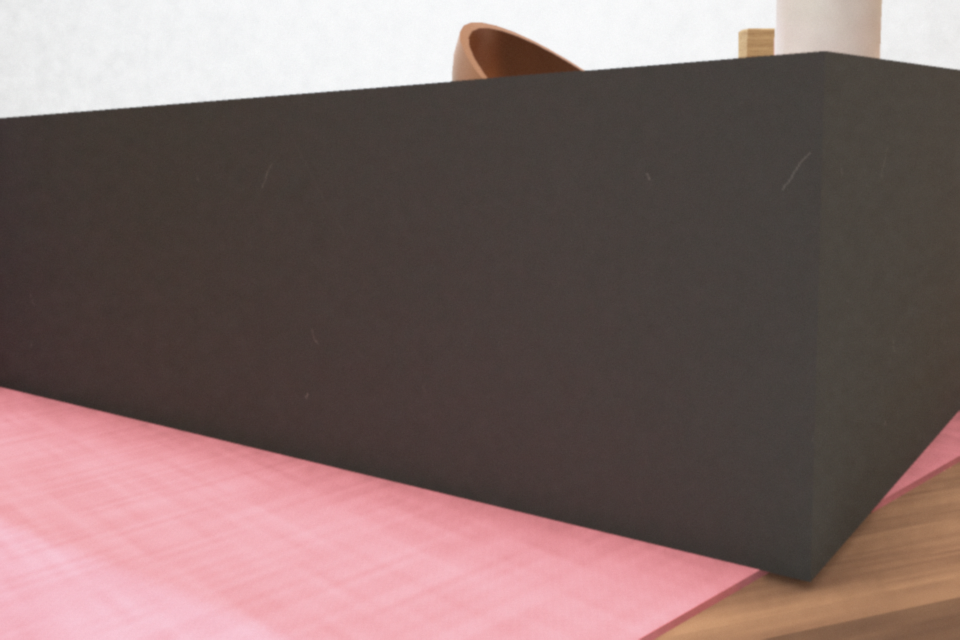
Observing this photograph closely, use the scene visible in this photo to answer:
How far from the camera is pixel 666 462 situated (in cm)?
15.3

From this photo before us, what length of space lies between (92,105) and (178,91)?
1.353 ft

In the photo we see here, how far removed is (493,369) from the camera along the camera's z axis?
17.1 centimetres

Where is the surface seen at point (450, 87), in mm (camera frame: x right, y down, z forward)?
(-5, -40, 166)

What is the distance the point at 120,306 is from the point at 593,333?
5.19 inches

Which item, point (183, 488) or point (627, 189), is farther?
point (183, 488)

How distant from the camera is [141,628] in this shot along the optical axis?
13.6 centimetres

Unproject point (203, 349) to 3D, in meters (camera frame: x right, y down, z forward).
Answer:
(-0.062, 0.007, 0.219)

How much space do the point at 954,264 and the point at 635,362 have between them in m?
0.093

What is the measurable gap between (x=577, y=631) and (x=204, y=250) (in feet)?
0.407

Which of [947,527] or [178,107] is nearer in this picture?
[947,527]

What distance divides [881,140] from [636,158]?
0.040 m

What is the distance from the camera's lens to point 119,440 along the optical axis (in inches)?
8.83

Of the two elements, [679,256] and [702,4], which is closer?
[679,256]

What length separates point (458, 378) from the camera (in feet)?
0.577

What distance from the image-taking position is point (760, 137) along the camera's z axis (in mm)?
135

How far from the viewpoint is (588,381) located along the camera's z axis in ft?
0.522

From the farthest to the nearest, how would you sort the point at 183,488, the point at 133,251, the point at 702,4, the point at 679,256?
the point at 702,4
the point at 133,251
the point at 183,488
the point at 679,256

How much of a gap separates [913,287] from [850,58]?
2.27 inches

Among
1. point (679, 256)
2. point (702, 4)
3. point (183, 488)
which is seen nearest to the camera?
point (679, 256)

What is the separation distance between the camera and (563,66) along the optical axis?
0.325 m

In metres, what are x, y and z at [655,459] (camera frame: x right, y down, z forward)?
(0.028, 0.022, 0.154)

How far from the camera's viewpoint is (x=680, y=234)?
0.145m
